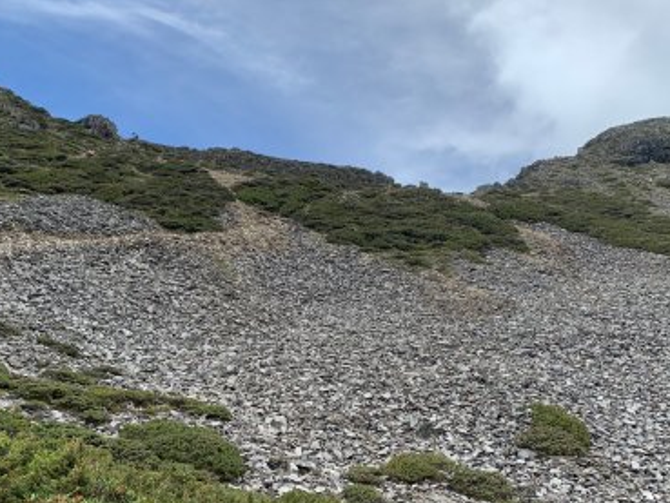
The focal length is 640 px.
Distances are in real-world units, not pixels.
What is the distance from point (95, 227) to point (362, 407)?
103 feet

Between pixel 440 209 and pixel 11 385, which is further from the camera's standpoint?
pixel 440 209

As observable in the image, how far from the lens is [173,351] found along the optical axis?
28.8m

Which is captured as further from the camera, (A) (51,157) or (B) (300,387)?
(A) (51,157)

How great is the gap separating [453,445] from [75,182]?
48.3 meters

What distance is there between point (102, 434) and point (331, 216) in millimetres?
47414

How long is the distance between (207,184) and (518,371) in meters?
45.8

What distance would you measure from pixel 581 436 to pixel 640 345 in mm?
15037

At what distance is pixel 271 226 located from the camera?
5890 cm

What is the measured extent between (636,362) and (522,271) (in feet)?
72.1

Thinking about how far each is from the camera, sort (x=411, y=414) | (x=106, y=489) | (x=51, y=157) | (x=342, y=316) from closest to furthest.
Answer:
(x=106, y=489) → (x=411, y=414) → (x=342, y=316) → (x=51, y=157)

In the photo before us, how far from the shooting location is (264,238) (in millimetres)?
54829

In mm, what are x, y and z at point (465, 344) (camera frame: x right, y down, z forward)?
(6728, 4862, 34174)

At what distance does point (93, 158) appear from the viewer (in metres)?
72.7

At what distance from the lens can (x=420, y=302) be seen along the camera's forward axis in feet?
144

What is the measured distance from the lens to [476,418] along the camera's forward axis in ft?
76.4

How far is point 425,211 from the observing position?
69304 millimetres

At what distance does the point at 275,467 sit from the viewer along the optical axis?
17.6 metres

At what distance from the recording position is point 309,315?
3953cm

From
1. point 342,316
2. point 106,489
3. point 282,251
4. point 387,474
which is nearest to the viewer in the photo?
point 106,489

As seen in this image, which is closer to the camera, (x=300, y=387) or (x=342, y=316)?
(x=300, y=387)

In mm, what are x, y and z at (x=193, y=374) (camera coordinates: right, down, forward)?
(-5823, 5085, 25747)

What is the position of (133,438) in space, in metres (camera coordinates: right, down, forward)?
(-5.76, 5.36, 17.64)
